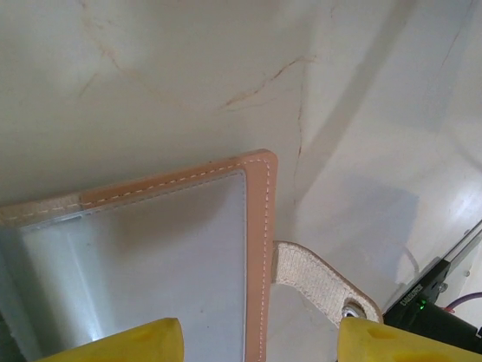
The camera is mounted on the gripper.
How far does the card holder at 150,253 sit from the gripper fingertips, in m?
0.038
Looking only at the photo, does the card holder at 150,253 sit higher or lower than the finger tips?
higher
